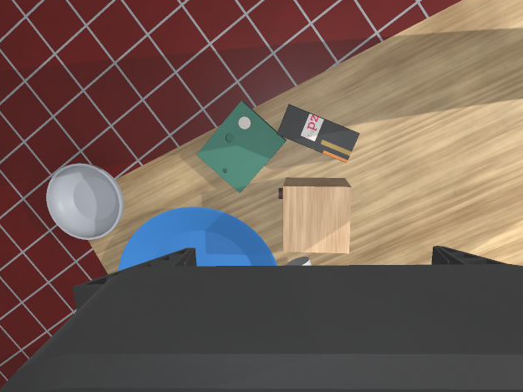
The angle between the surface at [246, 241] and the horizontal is 27°.
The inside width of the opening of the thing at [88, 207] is 9.3cm.
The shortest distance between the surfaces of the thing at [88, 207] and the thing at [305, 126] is 21.3cm.
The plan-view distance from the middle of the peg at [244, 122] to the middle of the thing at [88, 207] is 23.0cm.
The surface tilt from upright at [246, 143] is 90°.
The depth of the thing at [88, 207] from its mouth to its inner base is 2.3cm.
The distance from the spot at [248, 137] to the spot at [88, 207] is 24.0cm.
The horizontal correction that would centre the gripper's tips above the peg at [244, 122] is 9.8cm.
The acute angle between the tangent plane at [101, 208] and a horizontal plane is 0°.
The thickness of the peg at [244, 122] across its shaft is 1.4cm.
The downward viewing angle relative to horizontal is 77°.
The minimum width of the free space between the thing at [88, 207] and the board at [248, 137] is 10.8cm.
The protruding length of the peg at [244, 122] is 1.0cm.
